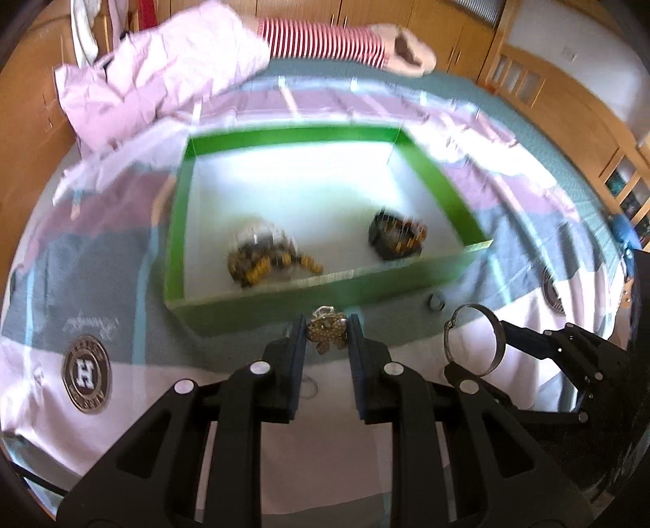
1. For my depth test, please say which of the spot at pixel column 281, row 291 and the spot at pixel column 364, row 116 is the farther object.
the spot at pixel column 364, row 116
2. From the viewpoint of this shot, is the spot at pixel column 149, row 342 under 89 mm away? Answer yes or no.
no
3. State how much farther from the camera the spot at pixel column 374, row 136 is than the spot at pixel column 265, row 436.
about 147 mm
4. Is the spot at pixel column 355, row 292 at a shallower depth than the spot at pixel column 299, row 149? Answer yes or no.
yes
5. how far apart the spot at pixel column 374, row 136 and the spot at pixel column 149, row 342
about 351 mm
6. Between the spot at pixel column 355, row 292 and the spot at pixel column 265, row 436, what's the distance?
about 137 mm
